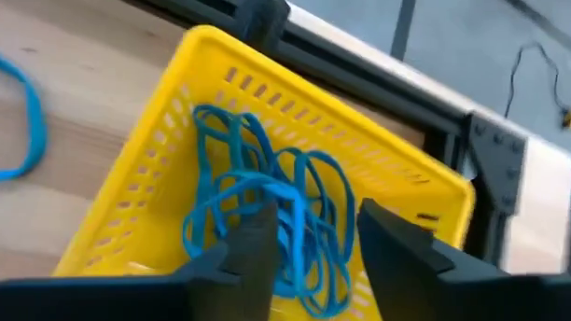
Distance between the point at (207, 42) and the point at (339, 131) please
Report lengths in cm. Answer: Approximately 7.0 centimeters.
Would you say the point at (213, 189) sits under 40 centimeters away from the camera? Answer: yes
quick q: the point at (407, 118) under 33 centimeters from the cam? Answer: yes
